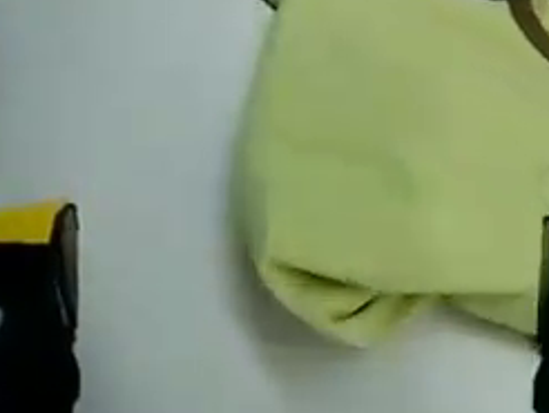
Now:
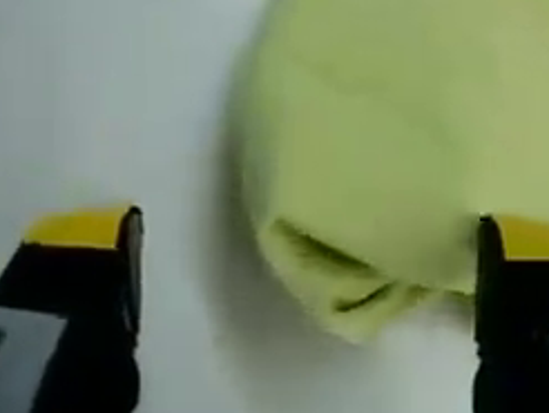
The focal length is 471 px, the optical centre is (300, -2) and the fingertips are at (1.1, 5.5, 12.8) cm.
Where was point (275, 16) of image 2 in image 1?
[255, 106]
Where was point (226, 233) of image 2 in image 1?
[243, 278]
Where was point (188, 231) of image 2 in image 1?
[214, 280]
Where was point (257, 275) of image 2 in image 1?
[267, 304]
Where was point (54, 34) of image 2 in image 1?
[83, 153]
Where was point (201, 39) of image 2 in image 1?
[200, 135]
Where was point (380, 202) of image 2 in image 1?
[360, 234]
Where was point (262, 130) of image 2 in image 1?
[252, 198]
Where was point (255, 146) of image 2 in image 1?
[251, 209]
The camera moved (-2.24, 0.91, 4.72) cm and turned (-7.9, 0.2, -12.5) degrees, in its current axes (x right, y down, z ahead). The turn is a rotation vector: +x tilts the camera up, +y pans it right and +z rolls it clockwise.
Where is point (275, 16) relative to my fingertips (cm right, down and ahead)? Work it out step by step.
Same point in image 1: (255, 106)
Lens distortion: small
Without the rotation = (255, 106) rotated by (7.9, -0.2, 12.5) degrees = (239, 28)
Shift in x = 239 - 275 = -36 px
Pixels from centre = 239 - 300 = -61 px
Depth = (focal length × move right - pixels from centre × move ahead) / shift = (471 × (-2.24) - (-61) × 4.72) / (-36) = (-1055.04 - (-287.92)) / (-36) = -767.12 / (-36) = 21.3 cm
Right of the camera = (x - centre x) × depth / focal length = (275 - 300) × 21.3 / 471 = -1.1 cm
Down from the camera = (y - centre y) × depth / focal length = (16 - (-2)) × 21.3 / 471 = 0.8 cm
Offset = (right, down, depth) - fingertips = (-1.1, 0.8, 21.3) - (1.1, 5.5, 12.8) = (-2.2, -4.7, 8.5) cm
Between the fingers? no
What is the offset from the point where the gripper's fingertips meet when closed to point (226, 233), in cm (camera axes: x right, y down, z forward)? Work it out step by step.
Same point in image 1: (243, 278)
Lens distortion: too large to triangulate
Depth by eye ≈ 15.0 cm
Right of the camera ≈ -2.6 cm
Down from the camera ≈ 8.3 cm
Offset = (right, down, depth) - fingertips = (-2.6, 8.3, 15.0) - (1.1, 5.5, 12.8) = (-3.7, 2.8, 2.2) cm
Between the fingers? no
